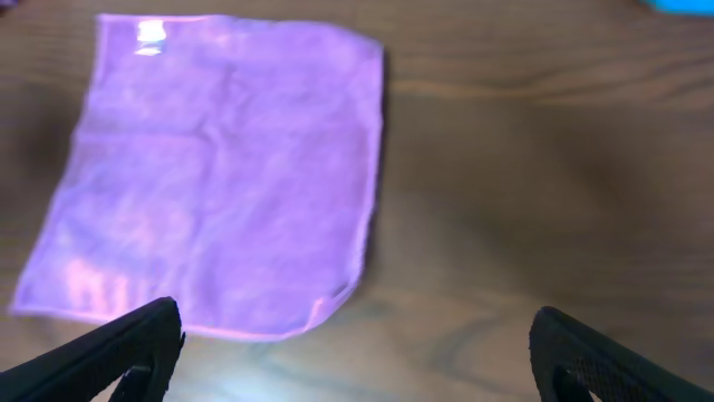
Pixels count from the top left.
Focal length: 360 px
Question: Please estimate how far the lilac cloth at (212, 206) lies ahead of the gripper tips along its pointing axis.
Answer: approx. 0.203 m

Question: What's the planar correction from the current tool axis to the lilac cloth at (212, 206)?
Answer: 0.121 m to the left, 0.061 m down

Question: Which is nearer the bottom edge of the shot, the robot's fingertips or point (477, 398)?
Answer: point (477, 398)

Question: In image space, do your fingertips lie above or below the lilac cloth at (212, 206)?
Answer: below

